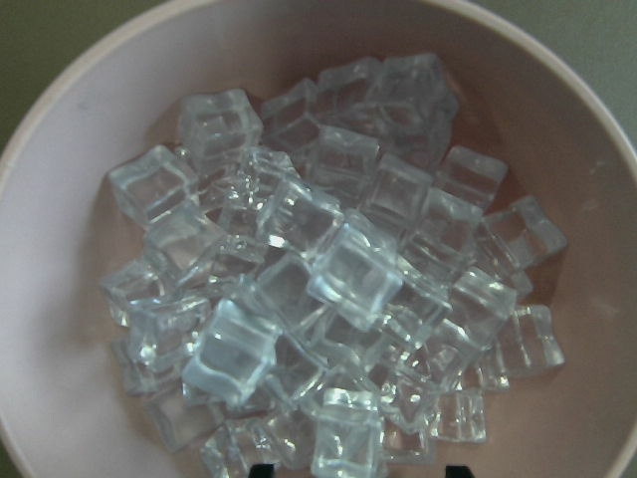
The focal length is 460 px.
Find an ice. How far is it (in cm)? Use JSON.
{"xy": [151, 184], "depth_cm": 16.8}
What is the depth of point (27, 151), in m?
0.122
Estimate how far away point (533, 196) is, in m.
0.167
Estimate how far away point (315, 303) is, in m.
0.164
